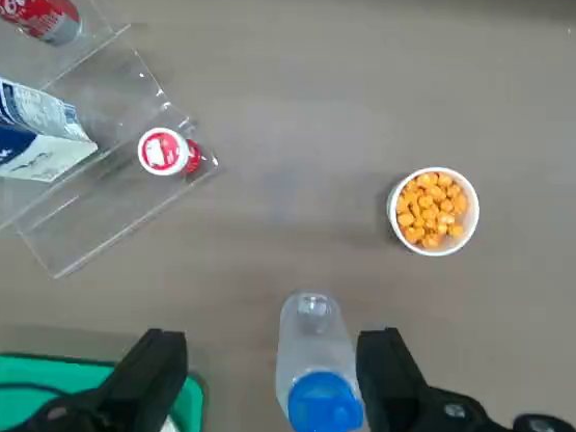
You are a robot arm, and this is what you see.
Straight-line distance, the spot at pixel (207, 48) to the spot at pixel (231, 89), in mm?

Roughly 67 mm in a straight line.

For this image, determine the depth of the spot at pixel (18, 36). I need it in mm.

Its depth is about 566 mm.

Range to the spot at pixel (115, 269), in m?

About 0.601 m from the camera.

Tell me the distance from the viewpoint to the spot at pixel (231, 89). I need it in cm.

Around 57.1 cm.

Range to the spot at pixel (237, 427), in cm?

The spot at pixel (237, 427) sits about 62.6 cm away.

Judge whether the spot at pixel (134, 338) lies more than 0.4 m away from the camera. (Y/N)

Y

